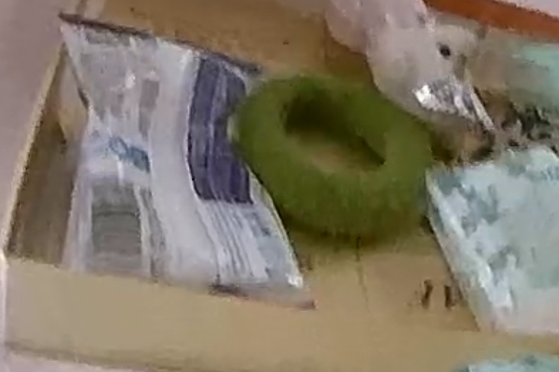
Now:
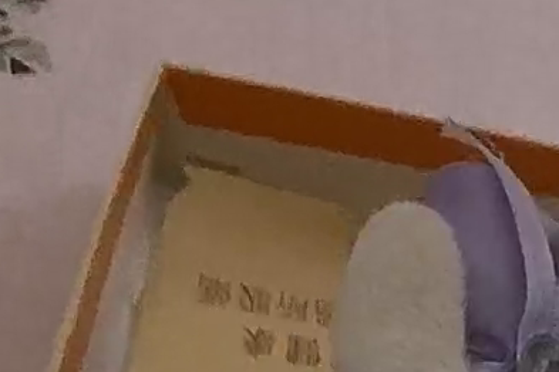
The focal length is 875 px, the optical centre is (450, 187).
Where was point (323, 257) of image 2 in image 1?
[192, 5]
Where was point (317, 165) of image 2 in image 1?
out of view
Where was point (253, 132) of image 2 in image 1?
out of view
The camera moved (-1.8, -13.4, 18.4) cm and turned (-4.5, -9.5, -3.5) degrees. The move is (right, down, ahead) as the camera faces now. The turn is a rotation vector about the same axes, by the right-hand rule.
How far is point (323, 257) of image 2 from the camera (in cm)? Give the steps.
Match in image 1: (192, 5)
Lens distortion: too large to triangulate
Depth ≈ 20.0 cm
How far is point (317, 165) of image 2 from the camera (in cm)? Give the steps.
Match in image 1: out of view, so can't triangulate
Depth ≈ 20.3 cm
